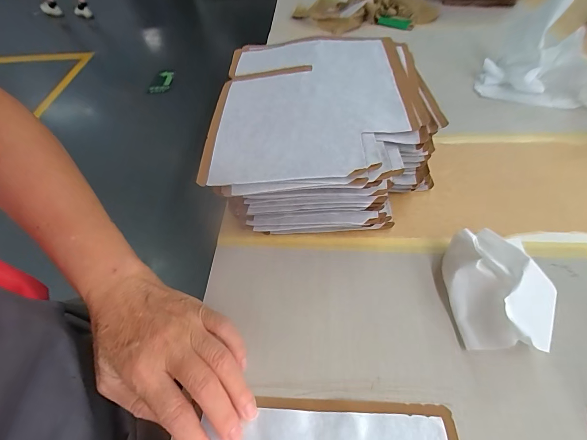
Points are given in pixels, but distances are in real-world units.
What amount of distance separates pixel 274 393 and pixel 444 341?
147mm

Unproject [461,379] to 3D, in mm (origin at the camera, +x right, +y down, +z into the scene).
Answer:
(131, 124, 250)

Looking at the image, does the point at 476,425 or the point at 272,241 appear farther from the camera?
the point at 272,241

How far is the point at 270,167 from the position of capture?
268 mm

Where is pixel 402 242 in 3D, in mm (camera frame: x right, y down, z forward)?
(112, 23, 328)

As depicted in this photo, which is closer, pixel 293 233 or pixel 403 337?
pixel 403 337

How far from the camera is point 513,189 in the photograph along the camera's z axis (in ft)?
1.231

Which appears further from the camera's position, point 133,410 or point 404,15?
point 404,15

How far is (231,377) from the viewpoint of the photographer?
23.4cm

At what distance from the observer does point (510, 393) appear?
0.794 feet

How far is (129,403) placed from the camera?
9.05 inches

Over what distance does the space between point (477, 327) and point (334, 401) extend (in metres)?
0.131

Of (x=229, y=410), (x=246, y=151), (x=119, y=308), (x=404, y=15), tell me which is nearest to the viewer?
(x=229, y=410)

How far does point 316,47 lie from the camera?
1.293ft

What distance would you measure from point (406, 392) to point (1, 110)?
1.369ft

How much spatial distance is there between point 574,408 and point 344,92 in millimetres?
318

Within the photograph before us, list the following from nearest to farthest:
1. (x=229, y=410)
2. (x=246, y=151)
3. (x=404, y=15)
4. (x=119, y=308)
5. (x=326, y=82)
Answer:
(x=229, y=410), (x=119, y=308), (x=246, y=151), (x=326, y=82), (x=404, y=15)

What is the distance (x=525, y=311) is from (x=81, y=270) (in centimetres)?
35.6

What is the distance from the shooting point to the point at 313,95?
321mm

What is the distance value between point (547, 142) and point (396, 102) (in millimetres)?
242

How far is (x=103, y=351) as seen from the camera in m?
0.236

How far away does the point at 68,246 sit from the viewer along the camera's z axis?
26.8cm

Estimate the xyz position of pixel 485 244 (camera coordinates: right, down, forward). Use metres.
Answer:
(0.168, 0.021, 0.279)
